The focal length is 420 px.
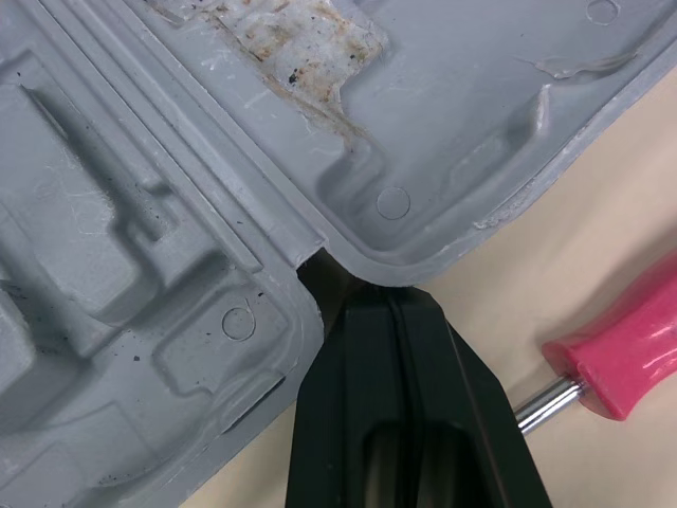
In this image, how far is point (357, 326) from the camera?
7.1cm

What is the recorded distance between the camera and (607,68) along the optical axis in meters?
0.090

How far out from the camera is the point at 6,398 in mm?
88

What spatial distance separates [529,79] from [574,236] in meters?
0.041

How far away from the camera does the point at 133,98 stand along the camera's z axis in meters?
0.096

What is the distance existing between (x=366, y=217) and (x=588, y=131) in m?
0.050

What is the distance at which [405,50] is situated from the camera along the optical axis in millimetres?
108

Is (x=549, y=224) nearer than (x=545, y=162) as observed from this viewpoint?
No

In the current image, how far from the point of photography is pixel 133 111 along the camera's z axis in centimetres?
9.5

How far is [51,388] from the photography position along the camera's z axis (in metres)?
0.095

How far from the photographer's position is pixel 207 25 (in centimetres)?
10.1

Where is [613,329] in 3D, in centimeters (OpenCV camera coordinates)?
(6.1, 1.7, 9.2)

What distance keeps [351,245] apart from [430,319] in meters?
0.021

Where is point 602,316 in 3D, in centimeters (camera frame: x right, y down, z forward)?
(6.4, 1.5, 10.0)

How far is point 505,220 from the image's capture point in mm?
83

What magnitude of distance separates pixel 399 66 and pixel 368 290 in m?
0.061

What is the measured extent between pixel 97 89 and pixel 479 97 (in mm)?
92

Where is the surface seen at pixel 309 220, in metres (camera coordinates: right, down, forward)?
(-0.006, -0.007, 0.083)

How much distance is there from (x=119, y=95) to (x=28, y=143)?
2.4 cm

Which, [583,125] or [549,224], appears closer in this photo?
[583,125]

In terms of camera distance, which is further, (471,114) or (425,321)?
(471,114)
